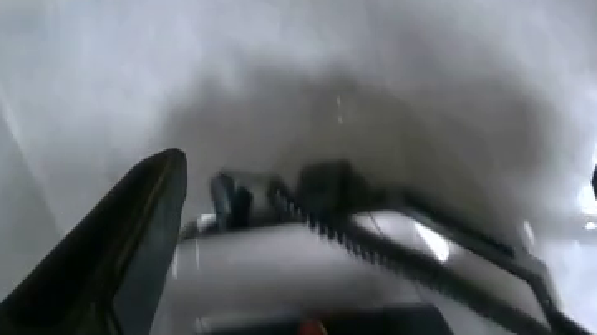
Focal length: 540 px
- Which is nearer to us in this shot, pixel [14, 75] or pixel [495, 146]? Reply in plain English.
- Pixel [495, 146], by the look of it.
- what depth is pixel [553, 239] at
(in inches) Reply in plain English.
- Close to 26.6 in.
- Pixel [509, 279] closer than pixel [480, 108]?
- yep
- If I'm looking through this camera, how far away is pixel [485, 7] in inches? Reply in plain English.
- 24.1 in from the camera.
- how far away is pixel [422, 224] from the camera in this shot
(in inches) Reply in plain English.
- Roughly 19.5 in from the viewpoint.
- If I drew a straight line from pixel [480, 108] to pixel [495, 146], how long would it be in inches? Reply in plain English.
- 2.1 in
- Find the distance between pixel [422, 224] and pixel [14, 75]. (in inches) Reply in plain English.
- Close to 25.4 in.
